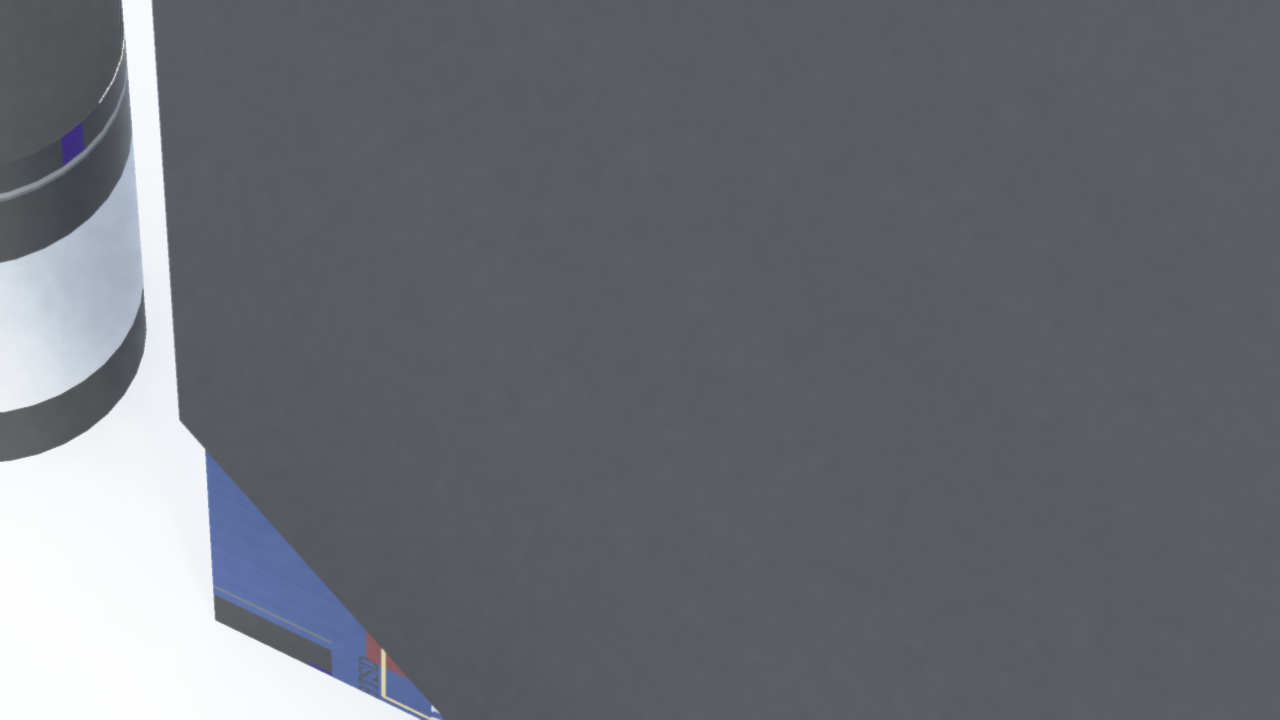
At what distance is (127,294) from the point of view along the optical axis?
0.735 meters

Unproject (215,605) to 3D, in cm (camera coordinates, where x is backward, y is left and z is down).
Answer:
(-72.4, 7.0, 4.1)

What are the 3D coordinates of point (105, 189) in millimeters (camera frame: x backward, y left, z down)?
(-705, 86, -27)

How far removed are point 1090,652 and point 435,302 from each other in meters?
0.113

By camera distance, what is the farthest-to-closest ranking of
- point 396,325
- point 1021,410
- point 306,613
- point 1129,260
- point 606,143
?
1. point 306,613
2. point 396,325
3. point 606,143
4. point 1021,410
5. point 1129,260

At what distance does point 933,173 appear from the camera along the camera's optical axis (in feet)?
1.260

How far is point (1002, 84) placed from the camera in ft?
1.202

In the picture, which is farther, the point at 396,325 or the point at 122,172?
the point at 122,172

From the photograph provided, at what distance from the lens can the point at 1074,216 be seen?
36.8cm

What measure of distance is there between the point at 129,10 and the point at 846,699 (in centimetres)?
37.8

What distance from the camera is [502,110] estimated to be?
1.479ft

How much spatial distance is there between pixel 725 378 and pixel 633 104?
3.2cm

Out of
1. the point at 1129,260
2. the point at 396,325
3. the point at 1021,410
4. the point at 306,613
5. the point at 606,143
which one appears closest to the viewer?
the point at 1129,260

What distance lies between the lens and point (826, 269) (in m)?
0.410

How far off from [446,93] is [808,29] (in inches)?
3.13

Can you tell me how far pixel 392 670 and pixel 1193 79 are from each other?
0.384 metres

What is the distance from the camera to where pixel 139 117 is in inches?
31.06

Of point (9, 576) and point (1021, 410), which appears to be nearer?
point (1021, 410)

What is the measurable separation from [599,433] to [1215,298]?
0.129 m

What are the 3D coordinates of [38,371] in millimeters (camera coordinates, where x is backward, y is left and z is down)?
(-727, 100, 2)

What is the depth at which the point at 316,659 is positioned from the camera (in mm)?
721

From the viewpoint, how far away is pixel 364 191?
492mm
